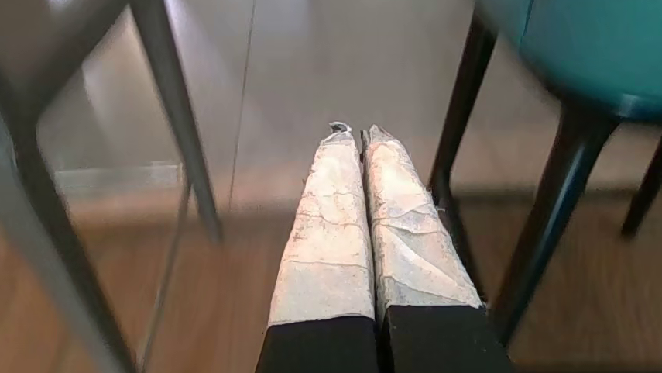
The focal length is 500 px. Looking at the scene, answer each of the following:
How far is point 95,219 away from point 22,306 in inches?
8.88

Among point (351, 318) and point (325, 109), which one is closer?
point (351, 318)

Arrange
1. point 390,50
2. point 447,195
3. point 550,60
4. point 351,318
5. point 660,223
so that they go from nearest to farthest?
point 351,318, point 550,60, point 447,195, point 660,223, point 390,50

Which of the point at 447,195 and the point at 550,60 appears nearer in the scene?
the point at 550,60

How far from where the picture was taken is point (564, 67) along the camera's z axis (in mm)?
383

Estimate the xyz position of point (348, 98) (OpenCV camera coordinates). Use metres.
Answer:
(0.046, -0.240, 1.369)

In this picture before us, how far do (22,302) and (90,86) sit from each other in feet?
2.529

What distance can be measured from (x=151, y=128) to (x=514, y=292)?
1022 mm

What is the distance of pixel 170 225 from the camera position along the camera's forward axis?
1.031m

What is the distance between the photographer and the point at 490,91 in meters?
1.376

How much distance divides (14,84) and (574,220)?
0.982 m

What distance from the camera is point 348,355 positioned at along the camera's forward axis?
74 millimetres

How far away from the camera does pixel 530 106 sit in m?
1.310

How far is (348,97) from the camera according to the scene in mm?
1369

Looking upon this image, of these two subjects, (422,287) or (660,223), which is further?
(660,223)

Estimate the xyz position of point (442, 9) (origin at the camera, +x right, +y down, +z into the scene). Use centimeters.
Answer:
(39.7, -63.0, 178.1)

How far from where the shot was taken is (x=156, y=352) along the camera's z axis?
825 mm

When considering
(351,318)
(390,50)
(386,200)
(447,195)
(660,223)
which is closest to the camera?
(351,318)

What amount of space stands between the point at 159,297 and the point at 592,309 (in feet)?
2.342

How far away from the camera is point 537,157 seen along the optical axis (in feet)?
3.826

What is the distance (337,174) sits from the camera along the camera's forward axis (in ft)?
0.378

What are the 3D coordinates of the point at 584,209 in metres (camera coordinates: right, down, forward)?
(0.517, 0.047, 1.038)

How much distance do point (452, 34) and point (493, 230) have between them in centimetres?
86.4
